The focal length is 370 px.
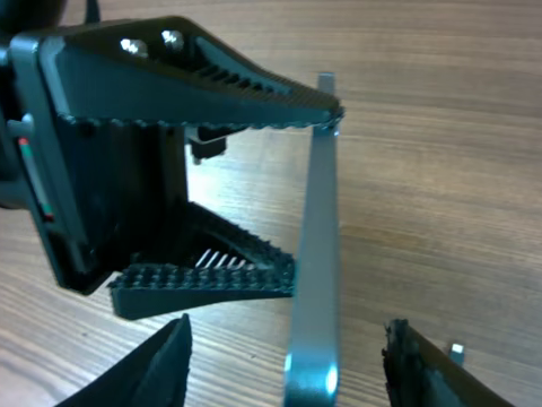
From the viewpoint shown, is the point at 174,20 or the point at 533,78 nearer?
the point at 174,20

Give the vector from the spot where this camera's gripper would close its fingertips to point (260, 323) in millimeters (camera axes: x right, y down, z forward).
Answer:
(-15, 88, 280)

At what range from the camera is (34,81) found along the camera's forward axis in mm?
108

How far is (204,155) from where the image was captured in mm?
217

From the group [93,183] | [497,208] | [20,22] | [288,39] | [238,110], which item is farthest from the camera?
[288,39]

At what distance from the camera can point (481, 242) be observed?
0.340 meters

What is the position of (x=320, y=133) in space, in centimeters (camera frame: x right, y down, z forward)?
(1.7, -2.3, 12.2)

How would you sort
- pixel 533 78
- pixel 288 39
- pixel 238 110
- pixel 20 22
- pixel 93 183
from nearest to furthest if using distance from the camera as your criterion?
pixel 238 110
pixel 93 183
pixel 20 22
pixel 533 78
pixel 288 39

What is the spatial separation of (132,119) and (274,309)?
0.982 ft

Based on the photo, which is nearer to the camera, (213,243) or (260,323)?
(213,243)

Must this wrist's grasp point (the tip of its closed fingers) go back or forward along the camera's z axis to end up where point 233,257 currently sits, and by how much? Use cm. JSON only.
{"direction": "forward", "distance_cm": 8.1}

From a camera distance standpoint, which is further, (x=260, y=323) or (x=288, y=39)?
(x=288, y=39)

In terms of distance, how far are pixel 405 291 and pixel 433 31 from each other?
29.7 centimetres

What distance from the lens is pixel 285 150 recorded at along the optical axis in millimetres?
420

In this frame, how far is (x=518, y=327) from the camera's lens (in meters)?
0.314

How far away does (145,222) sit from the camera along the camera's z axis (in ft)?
0.571

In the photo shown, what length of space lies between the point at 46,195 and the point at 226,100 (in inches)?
2.88

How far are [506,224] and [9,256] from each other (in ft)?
1.902

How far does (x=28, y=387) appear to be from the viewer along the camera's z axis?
16.73 inches

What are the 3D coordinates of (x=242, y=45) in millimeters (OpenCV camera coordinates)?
(-37, -205, 477)

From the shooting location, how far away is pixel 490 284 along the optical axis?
0.328 metres

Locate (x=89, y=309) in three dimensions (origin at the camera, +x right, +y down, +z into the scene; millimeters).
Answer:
(-208, 122, 431)

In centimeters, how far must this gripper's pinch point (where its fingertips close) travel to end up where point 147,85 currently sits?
8.0

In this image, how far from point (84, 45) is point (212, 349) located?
13.35 inches

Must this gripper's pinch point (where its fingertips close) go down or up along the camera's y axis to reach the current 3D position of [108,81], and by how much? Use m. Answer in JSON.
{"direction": "up", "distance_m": 0.069}

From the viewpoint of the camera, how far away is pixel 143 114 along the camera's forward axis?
11.0 centimetres
